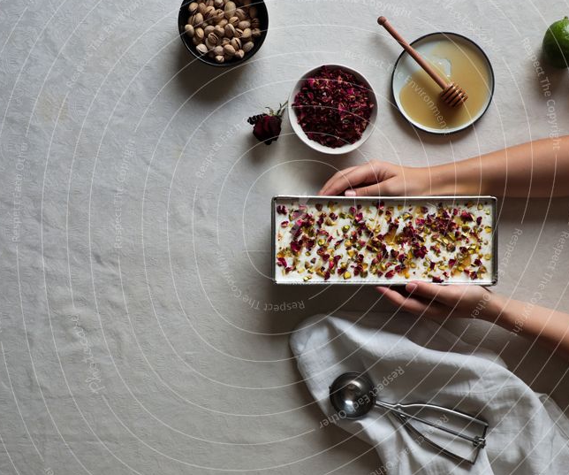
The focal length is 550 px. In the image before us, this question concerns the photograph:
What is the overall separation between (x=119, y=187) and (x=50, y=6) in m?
0.30

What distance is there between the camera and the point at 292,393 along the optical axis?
0.87 meters

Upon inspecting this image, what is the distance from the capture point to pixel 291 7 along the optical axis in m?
0.87

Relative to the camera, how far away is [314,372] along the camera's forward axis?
851mm

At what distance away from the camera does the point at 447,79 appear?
836 millimetres

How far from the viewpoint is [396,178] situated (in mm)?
817

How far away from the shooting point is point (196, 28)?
0.81 m

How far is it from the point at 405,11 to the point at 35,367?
2.63 ft

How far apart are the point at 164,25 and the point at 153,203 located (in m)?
0.28

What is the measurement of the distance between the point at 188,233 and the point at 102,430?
1.10 ft

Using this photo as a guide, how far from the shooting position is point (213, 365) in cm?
87

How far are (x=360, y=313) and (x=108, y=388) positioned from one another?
412 mm

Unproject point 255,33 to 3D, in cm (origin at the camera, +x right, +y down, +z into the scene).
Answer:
(-4, -30, 82)

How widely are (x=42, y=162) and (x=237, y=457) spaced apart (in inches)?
21.8

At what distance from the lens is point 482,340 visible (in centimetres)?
86

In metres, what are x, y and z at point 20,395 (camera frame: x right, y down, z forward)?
(-0.41, 0.25, 0.88)

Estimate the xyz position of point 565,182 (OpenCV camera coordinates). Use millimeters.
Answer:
(431, -84, 835)

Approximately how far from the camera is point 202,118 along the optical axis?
2.83ft
